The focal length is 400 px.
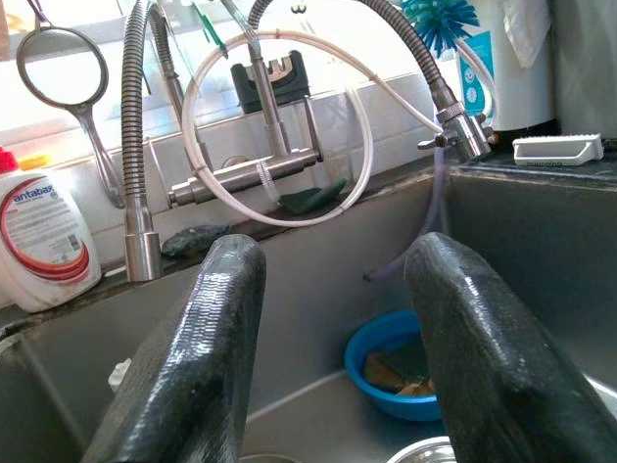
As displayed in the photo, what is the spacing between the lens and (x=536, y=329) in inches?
2.47

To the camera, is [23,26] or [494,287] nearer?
[494,287]

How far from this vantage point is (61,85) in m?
0.405

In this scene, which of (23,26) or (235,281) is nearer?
(235,281)

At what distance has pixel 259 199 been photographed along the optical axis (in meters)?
0.445

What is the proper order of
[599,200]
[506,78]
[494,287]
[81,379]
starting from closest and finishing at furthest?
[494,287] < [599,200] < [81,379] < [506,78]

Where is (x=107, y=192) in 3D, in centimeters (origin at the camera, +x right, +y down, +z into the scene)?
(-22.4, -4.4, 43.4)

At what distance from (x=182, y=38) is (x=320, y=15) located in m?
0.179

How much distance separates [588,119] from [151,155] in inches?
18.40

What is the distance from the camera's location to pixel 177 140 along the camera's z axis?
426 millimetres

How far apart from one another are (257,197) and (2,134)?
31.1 centimetres

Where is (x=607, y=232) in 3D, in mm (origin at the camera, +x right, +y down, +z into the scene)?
(263, 1, 339)

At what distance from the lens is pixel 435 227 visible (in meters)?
0.527

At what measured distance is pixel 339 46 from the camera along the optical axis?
432 mm

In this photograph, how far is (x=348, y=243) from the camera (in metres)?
0.483

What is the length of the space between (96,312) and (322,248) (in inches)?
9.76

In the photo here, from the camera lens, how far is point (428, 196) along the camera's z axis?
1.696 ft

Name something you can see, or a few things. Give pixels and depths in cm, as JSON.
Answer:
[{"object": "tap", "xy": [279, 145], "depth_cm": 45.1}]
